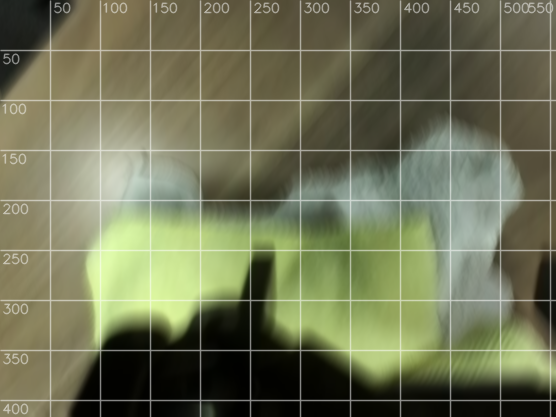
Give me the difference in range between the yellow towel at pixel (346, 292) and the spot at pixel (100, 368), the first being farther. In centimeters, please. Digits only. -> 7.1
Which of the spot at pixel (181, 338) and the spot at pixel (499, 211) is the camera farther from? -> spot at pixel (499, 211)
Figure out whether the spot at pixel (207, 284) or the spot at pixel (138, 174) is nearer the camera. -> spot at pixel (207, 284)
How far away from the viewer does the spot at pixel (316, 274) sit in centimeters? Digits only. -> 17.6
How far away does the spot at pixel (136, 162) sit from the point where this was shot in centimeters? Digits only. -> 24.9
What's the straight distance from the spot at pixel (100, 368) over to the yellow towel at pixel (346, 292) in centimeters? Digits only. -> 9.2
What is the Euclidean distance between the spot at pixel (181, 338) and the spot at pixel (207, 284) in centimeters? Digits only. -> 7.4
